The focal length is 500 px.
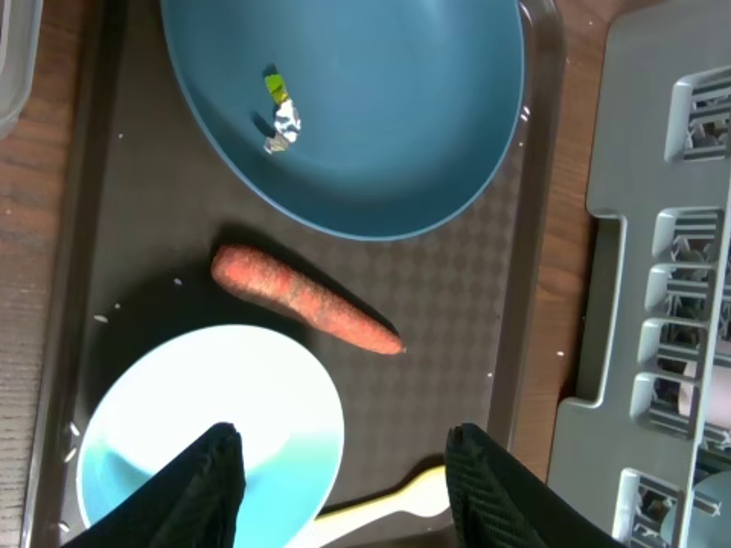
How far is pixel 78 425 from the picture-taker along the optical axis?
22.7 cm

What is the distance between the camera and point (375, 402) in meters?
0.314

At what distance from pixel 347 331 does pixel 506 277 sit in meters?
0.145

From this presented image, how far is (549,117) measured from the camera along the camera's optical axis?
378 mm

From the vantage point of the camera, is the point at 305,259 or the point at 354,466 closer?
the point at 305,259

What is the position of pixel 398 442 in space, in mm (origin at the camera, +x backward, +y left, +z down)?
(-326, -21, 111)

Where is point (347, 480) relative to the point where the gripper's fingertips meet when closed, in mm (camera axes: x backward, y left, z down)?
(-213, 6, 95)

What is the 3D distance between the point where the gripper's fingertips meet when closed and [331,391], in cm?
14.9

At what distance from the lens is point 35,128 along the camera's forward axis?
21.1 centimetres

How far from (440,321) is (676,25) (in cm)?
28.0

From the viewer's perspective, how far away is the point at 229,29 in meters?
0.245

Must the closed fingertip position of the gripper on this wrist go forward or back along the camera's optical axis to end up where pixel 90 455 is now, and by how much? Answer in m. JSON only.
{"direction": "forward", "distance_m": 0.105}

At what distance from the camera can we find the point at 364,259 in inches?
11.96

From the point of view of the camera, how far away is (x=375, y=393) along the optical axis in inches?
12.37

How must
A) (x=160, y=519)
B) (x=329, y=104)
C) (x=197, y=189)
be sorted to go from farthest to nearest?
(x=329, y=104) > (x=197, y=189) > (x=160, y=519)

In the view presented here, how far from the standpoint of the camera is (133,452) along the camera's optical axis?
9.10 inches

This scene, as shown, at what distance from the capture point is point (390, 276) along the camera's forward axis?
315 mm

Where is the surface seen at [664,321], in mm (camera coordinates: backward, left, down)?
(-360, -212, 34)

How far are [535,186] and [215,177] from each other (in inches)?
9.42

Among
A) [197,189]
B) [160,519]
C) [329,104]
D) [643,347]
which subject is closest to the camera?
[160,519]

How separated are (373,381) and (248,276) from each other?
0.116 metres

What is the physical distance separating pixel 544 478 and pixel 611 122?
29.5 cm

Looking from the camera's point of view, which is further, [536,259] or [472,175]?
[536,259]

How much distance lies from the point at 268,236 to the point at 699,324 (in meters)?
0.291

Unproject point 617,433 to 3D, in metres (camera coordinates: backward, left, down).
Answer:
(-0.373, -0.186, 0.118)

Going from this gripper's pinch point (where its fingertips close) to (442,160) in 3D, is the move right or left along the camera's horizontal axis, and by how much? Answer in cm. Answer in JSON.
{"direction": "right", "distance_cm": 5.1}

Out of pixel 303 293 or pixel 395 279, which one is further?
pixel 395 279
